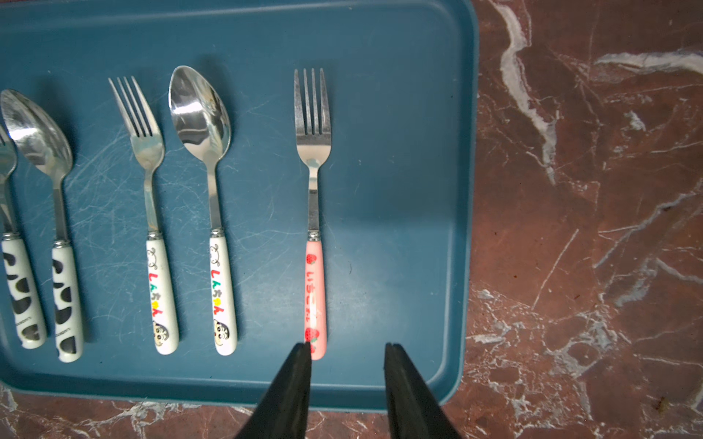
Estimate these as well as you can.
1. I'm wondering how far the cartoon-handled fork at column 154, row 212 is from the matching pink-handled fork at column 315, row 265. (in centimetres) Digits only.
12.1
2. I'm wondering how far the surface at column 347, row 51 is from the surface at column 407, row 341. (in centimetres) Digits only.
19.2
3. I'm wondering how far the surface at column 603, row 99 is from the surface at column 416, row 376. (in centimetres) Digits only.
20.3
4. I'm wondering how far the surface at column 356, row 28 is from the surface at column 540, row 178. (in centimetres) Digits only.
15.4
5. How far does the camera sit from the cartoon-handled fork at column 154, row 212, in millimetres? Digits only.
176
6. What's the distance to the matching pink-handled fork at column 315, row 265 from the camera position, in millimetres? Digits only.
166
